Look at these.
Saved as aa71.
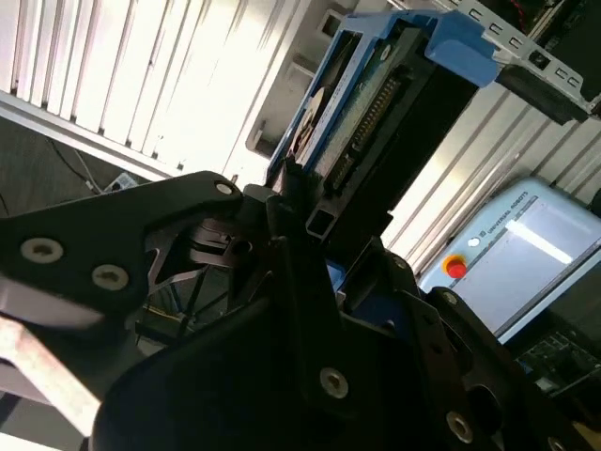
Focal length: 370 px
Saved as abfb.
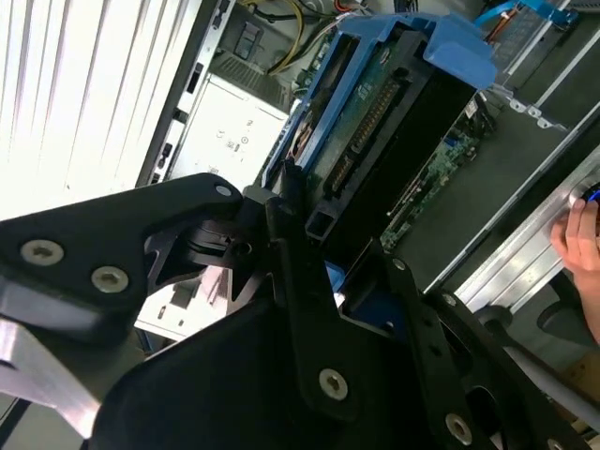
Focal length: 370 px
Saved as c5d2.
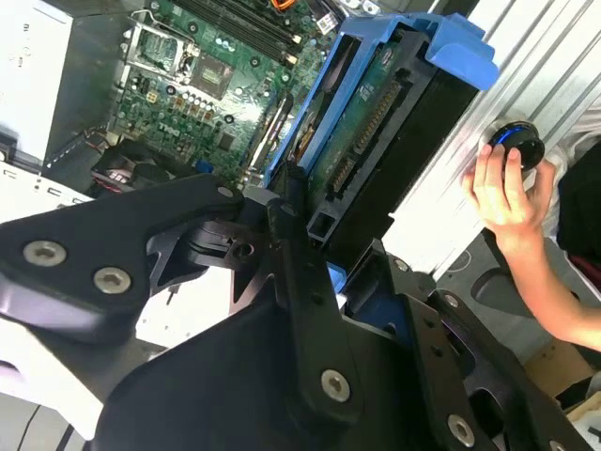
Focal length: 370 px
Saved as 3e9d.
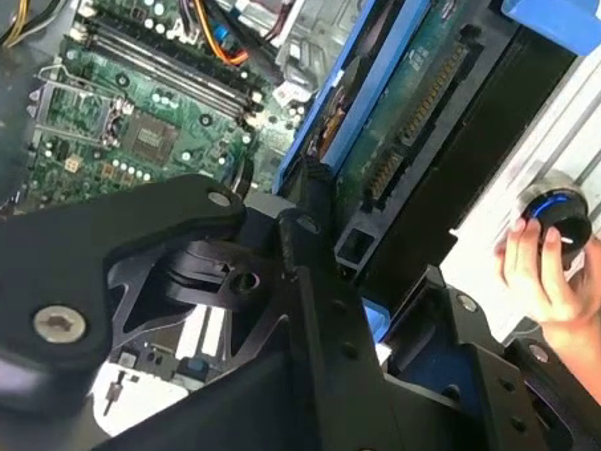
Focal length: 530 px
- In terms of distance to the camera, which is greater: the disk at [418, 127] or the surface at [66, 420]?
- Checking the disk at [418, 127] against the surface at [66, 420], the farther from the camera turns out to be the disk at [418, 127].
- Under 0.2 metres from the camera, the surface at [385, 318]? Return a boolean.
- true
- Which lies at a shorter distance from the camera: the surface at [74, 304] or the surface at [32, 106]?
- Weighing the surface at [74, 304] against the surface at [32, 106] for camera distance, the nearer is the surface at [74, 304].
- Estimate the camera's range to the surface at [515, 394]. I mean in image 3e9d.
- The surface at [515, 394] is at a depth of 0.090 metres.
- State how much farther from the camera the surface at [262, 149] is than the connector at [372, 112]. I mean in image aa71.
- Along the depth axis, the surface at [262, 149] lies beyond the connector at [372, 112] by 0.395 metres.
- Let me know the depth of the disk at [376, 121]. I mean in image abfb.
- Seen from the camera, the disk at [376, 121] lies at a depth of 0.112 metres.
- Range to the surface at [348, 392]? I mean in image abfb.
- In camera coordinates, the surface at [348, 392] has a depth of 0.065 metres.
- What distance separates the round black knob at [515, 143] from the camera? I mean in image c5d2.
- Looking through the camera, the round black knob at [515, 143] is about 0.454 metres away.
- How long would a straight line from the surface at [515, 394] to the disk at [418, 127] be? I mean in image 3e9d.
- A string stretched from the surface at [515, 394] to the disk at [418, 127] would measure 0.058 metres.
